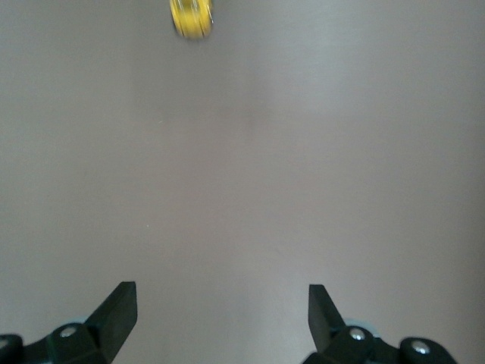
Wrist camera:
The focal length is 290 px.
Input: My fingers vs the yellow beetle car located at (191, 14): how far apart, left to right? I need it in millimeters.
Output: 48 mm left.
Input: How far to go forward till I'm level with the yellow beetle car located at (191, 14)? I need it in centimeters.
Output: About 19.9 cm along the axis.
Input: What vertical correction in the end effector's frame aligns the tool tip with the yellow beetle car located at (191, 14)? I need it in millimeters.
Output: Shift 232 mm up.
